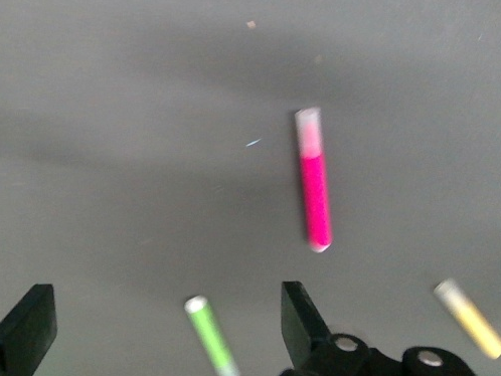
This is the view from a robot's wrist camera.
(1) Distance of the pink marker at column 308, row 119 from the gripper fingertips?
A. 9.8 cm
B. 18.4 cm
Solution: B.
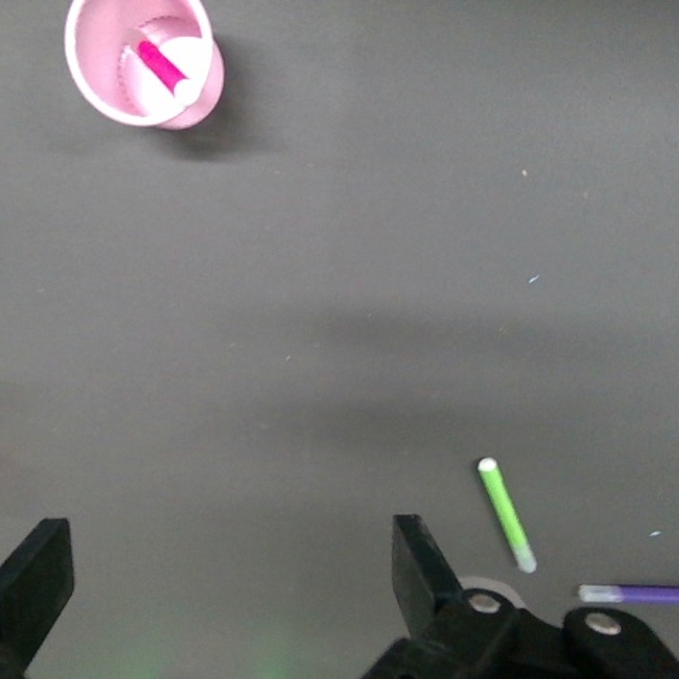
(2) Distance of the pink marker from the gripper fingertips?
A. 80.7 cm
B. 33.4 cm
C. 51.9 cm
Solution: B.
